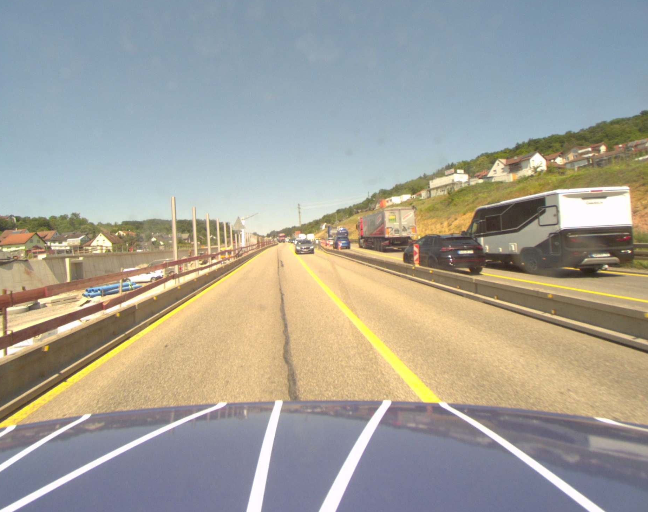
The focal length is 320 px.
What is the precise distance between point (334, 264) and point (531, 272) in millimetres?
9287

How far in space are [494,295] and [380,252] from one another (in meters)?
22.3

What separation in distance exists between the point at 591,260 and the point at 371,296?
628cm

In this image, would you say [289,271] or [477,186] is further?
[477,186]

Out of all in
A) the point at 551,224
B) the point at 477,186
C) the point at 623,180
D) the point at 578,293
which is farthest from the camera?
the point at 477,186

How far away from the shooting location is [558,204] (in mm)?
10764

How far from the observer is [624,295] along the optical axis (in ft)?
28.9

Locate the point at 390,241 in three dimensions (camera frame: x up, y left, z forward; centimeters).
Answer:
(129, -521, 2768)

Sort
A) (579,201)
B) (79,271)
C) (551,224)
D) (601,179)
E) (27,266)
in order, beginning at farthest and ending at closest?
(79,271), (27,266), (601,179), (551,224), (579,201)

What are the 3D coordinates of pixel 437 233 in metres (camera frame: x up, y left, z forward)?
(2.77, -12.95, 40.14)

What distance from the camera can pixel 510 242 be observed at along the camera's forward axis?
12890mm

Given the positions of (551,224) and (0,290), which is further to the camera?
(0,290)

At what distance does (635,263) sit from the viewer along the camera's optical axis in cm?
1029

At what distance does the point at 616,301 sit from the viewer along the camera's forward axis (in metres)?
8.24

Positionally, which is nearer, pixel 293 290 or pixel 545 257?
pixel 293 290

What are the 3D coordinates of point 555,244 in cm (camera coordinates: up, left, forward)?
(38, -695, 1098)

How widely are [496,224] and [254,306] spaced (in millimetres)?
10453

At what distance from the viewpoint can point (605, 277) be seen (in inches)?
459

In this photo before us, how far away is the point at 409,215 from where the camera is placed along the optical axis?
26877mm

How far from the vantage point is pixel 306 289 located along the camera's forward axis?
411 inches

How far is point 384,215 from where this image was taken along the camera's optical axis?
27.0 metres

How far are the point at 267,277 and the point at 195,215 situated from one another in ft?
42.7

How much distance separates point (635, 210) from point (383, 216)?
18.2 meters
